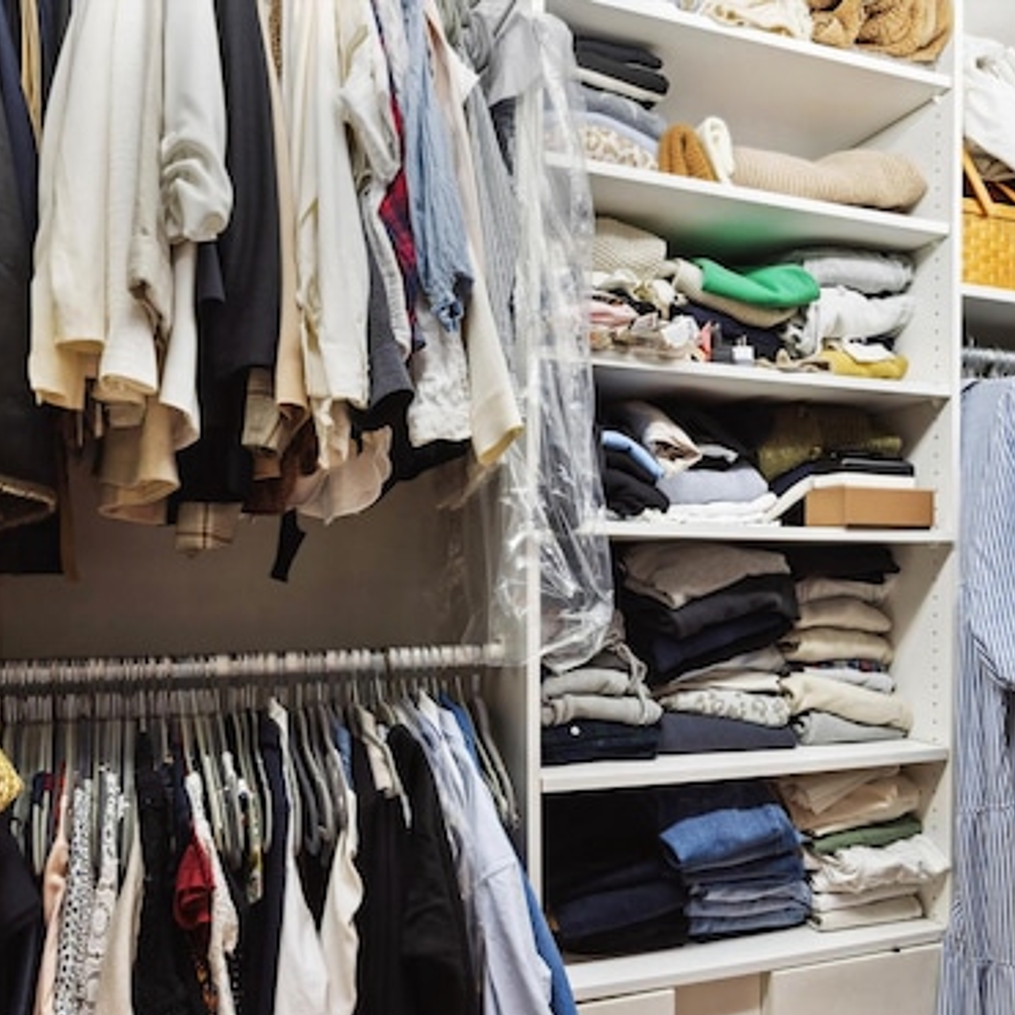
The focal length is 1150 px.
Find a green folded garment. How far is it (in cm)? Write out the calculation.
Position in the image: (761, 283)
Endpoints: (700, 275), (821, 292)
Span in the image = √((821 − 700)² + (292 − 275)²) = 122 px
Physical span ≈ 20.2 cm
Distance = focal length × physical span ÷ span in the image = 1150 × 20.2 ÷ 122 = 190.4 cm
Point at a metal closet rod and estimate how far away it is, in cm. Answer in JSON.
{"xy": [220, 667], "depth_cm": 155.3}
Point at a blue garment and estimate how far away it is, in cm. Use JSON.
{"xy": [1002, 769], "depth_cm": 186.0}
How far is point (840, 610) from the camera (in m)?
2.02
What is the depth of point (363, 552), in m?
1.90
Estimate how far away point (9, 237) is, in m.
1.27
